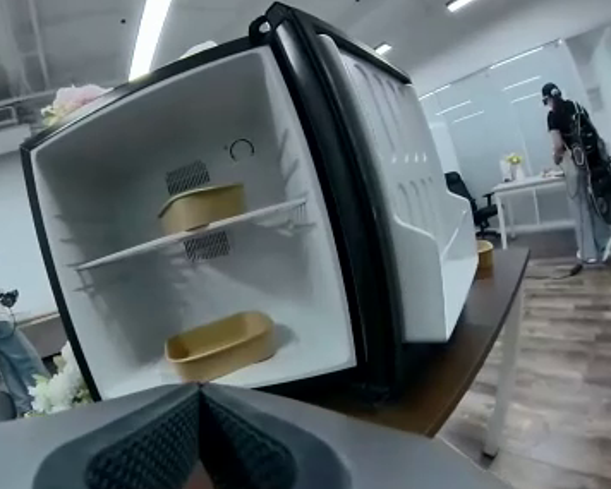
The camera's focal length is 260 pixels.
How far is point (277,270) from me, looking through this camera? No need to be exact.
In this image, the depth of point (277,270) is roughly 0.52m.
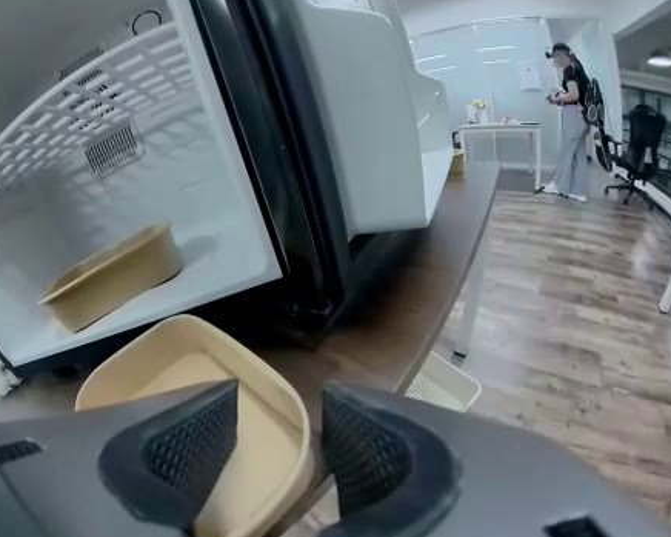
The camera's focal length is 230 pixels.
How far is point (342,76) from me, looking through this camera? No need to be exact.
In this image, the depth of point (342,76) is roughly 0.11m.
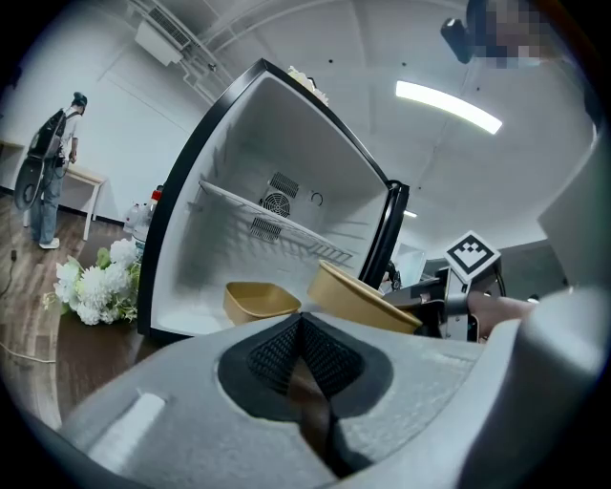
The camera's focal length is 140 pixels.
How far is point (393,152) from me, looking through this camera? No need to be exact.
In this image, the depth of point (393,152) is roughly 2.68m.
